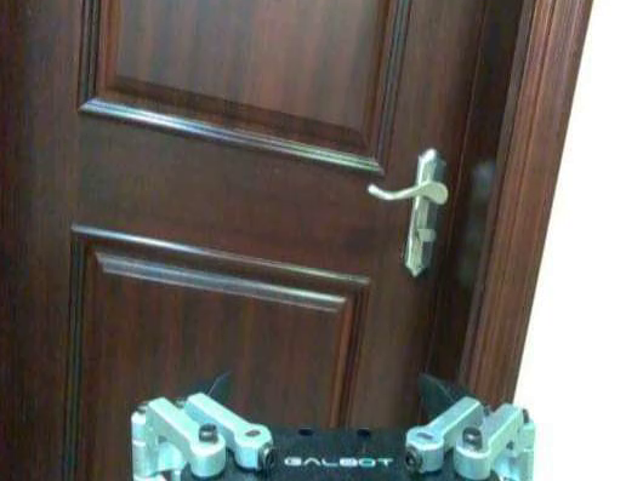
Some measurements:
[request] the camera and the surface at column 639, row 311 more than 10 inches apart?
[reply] Yep
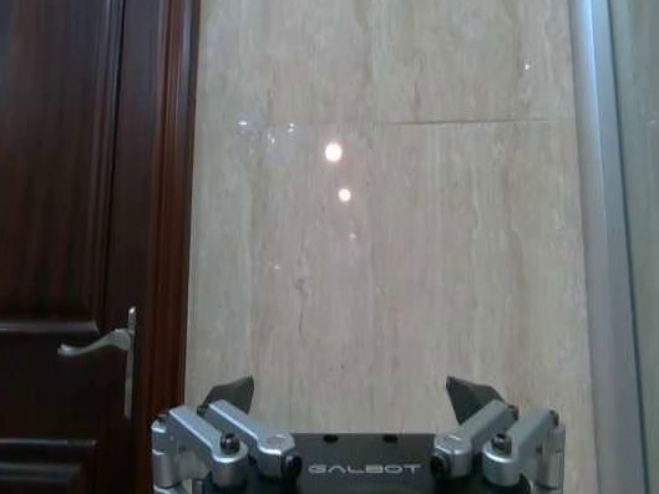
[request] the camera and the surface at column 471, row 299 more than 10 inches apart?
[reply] Yep
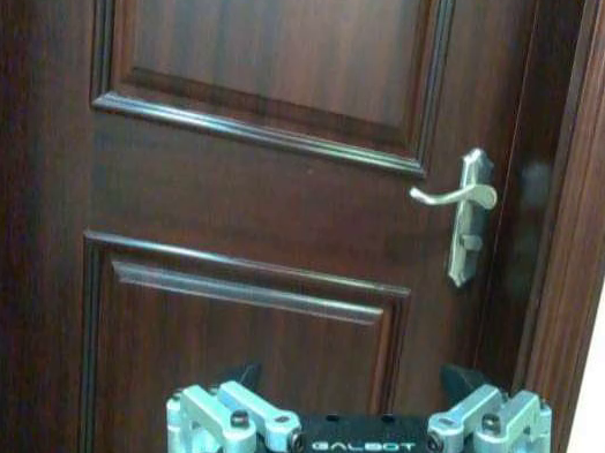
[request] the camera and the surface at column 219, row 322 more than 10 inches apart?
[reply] Yep
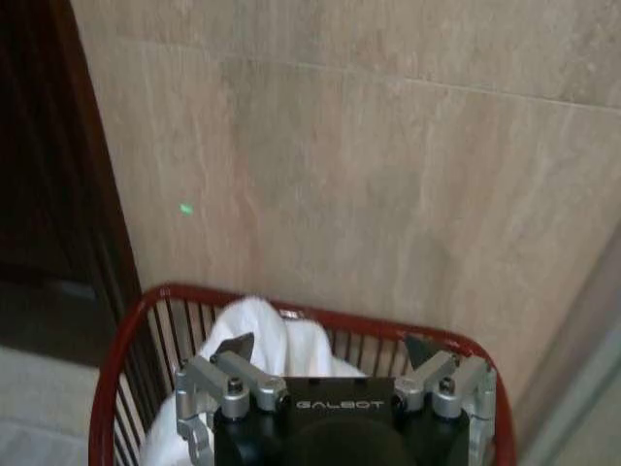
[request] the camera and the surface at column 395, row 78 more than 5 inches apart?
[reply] Yep
